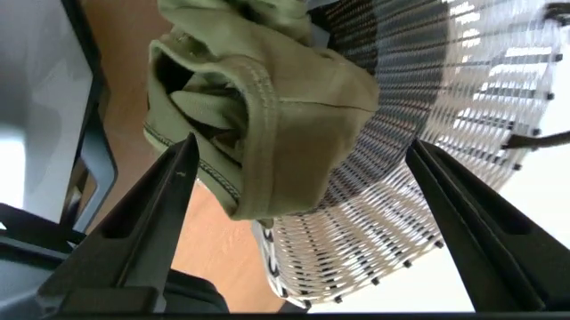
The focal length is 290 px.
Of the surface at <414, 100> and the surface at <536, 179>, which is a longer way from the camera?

The surface at <536, 179>.

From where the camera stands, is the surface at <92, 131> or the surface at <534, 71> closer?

The surface at <534, 71>.

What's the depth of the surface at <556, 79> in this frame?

Approx. 28.6 cm.

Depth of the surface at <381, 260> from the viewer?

Approx. 32.8 cm.

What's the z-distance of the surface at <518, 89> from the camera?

Approx. 31.6 cm.

